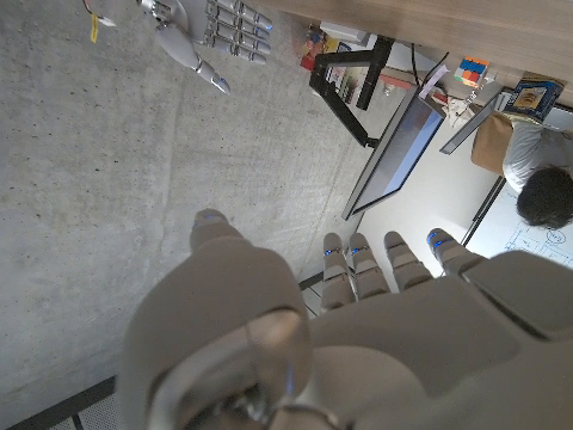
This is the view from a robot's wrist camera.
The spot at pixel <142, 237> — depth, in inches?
43.5

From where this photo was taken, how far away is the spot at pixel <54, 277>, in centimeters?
95.0

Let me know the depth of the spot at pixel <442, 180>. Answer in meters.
2.078

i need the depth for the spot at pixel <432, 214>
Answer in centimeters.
213.8

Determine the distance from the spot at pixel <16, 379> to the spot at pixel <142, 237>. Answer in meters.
0.584

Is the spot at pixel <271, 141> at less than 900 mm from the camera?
no

